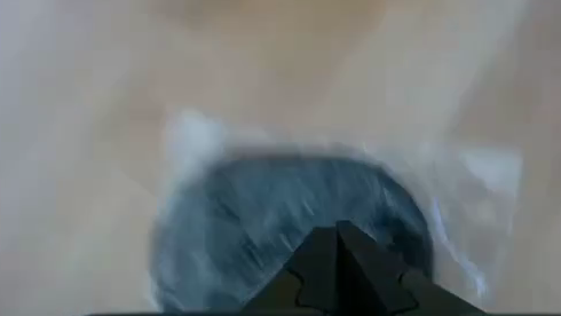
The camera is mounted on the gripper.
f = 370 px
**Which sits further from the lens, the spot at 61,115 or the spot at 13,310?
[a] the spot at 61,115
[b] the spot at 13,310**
a

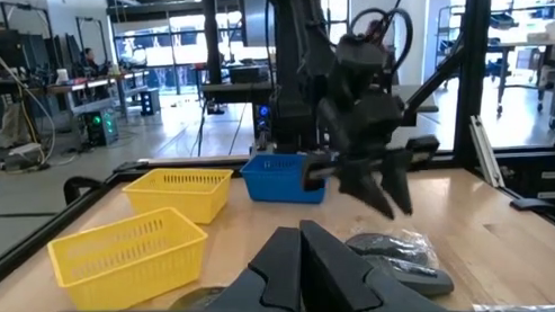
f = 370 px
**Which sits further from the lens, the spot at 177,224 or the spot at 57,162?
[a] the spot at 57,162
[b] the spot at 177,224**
a

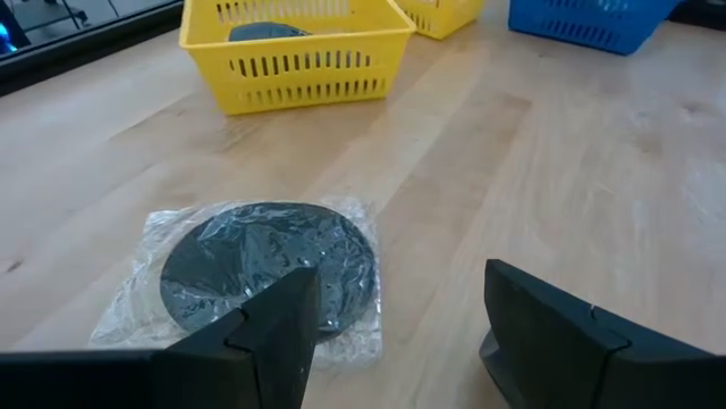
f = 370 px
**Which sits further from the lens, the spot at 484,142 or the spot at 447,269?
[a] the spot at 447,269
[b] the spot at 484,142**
b

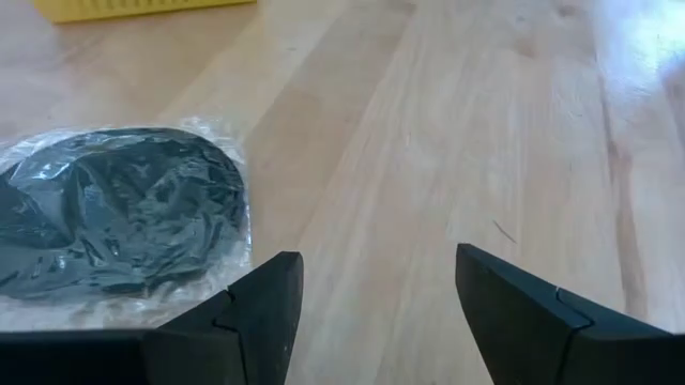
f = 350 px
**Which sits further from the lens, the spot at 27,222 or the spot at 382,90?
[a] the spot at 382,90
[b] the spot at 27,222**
a

